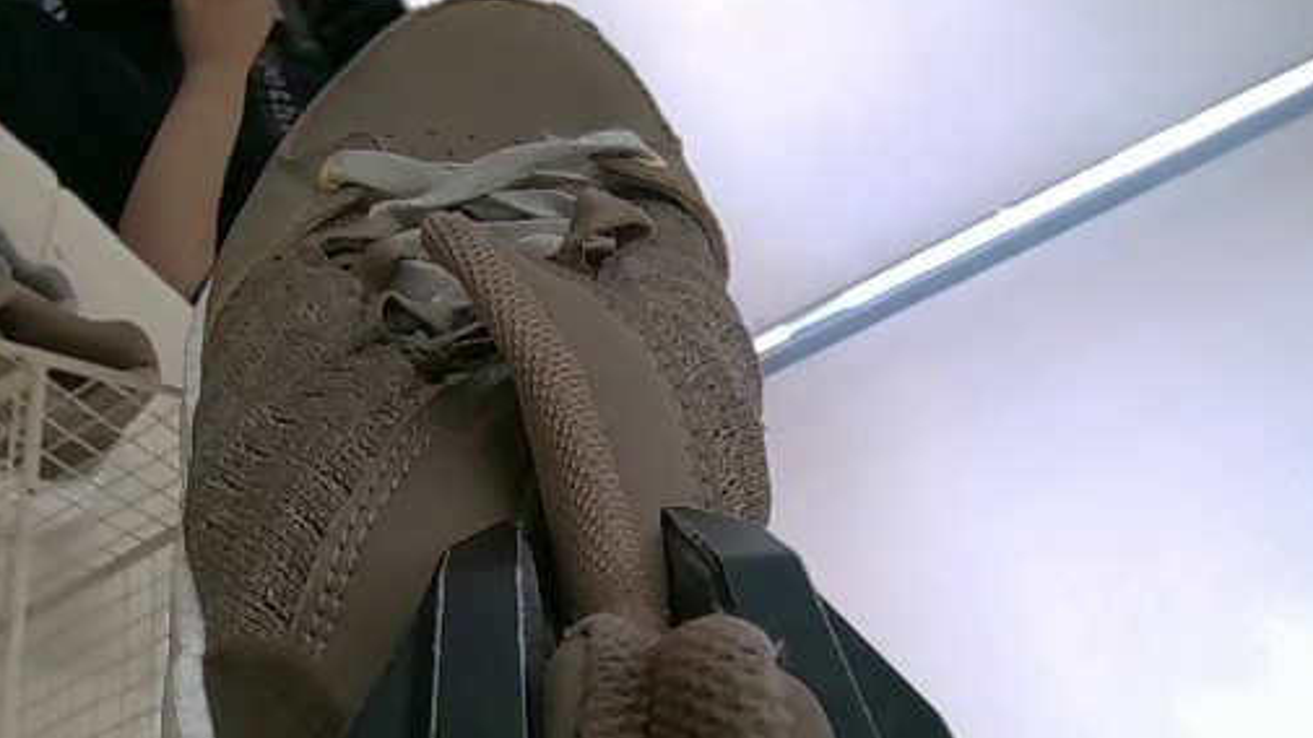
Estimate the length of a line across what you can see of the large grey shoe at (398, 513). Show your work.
True span ≈ 6.9 cm
Opposite edges: (185, 532), (765, 482)
Span in the image = √((765 - 185)² + (532 - 482)²) = 582 px
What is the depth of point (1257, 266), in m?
0.82
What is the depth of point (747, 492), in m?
0.12
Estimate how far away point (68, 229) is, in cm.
64.6
